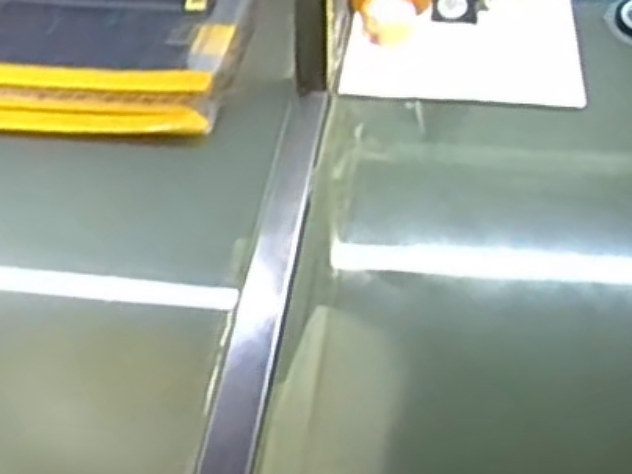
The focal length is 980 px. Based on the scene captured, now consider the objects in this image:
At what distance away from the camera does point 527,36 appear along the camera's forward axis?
0.963 m

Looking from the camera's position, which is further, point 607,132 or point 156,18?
point 156,18

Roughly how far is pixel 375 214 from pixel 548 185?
150 millimetres

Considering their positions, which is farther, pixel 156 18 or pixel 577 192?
pixel 156 18

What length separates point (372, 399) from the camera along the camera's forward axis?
61.4 centimetres

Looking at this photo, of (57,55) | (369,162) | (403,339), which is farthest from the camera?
(57,55)

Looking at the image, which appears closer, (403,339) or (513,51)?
(403,339)

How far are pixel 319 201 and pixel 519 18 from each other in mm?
361

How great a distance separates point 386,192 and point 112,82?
0.272m

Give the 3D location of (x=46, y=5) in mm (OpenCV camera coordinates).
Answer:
(-282, -241, 997)

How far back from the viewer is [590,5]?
96.9 centimetres

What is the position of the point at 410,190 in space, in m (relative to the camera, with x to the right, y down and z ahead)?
(0.076, -0.038, 0.789)

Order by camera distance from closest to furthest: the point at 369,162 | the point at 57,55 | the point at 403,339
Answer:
the point at 403,339 < the point at 369,162 < the point at 57,55

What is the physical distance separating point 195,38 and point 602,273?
0.521m

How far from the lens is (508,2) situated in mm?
978

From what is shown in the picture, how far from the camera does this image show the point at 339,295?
2.265 ft

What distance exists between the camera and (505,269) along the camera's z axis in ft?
3.491

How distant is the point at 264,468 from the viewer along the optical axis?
0.578 m

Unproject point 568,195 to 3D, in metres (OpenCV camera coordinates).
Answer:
(0.207, -0.035, 0.808)

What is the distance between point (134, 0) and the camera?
0.990 metres

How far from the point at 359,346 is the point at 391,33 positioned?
385mm

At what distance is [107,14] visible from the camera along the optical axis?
97.8cm

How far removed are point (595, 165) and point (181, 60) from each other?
1.271 ft
